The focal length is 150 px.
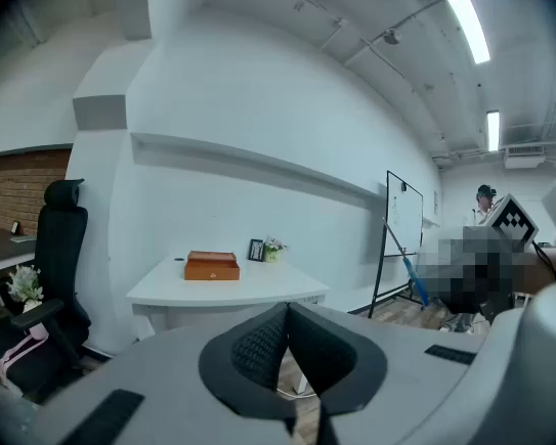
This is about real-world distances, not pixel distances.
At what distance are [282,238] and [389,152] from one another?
6.873ft

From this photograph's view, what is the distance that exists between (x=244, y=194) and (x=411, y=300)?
322.7cm

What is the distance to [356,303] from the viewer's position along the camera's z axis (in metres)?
1.834

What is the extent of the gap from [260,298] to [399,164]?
2.805 meters

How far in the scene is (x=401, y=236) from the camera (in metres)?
1.704

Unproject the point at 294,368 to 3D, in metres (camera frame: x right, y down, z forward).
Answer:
(0.121, 1.240, 0.996)

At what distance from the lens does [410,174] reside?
2191 mm

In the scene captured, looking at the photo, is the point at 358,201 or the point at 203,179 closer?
the point at 203,179

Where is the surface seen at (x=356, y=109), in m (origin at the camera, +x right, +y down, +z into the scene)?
(1.001, -1.488, 1.631)

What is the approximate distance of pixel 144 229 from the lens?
949 millimetres

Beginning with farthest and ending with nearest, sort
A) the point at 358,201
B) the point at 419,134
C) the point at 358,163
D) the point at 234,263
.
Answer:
the point at 419,134
the point at 358,201
the point at 358,163
the point at 234,263

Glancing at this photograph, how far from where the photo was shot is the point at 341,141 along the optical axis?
4.870ft

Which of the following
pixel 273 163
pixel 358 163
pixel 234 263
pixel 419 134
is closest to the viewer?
pixel 234 263

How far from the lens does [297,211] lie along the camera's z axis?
144.6cm

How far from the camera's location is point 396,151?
2.005 metres

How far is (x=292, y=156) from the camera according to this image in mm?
1240

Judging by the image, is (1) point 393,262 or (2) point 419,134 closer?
(1) point 393,262

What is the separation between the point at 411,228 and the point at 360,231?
0.902 meters

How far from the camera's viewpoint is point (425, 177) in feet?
8.515

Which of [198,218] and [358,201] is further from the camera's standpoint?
[358,201]

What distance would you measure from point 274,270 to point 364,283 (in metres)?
1.579

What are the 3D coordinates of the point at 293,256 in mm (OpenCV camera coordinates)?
(144, 319, 1426)

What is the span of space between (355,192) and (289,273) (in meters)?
1.399
